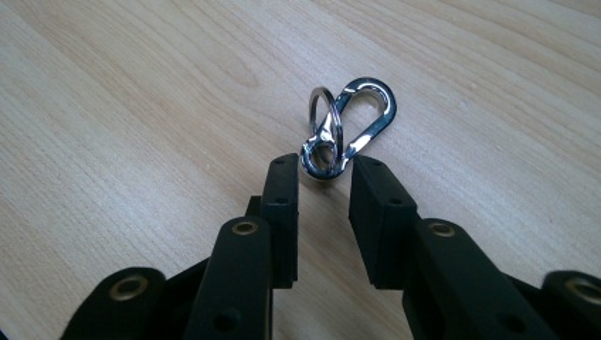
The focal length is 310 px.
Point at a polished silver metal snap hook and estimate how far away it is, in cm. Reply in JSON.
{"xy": [323, 159], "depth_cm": 11.3}
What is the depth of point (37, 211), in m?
0.12
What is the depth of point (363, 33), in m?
0.14
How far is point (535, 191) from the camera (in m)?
0.12
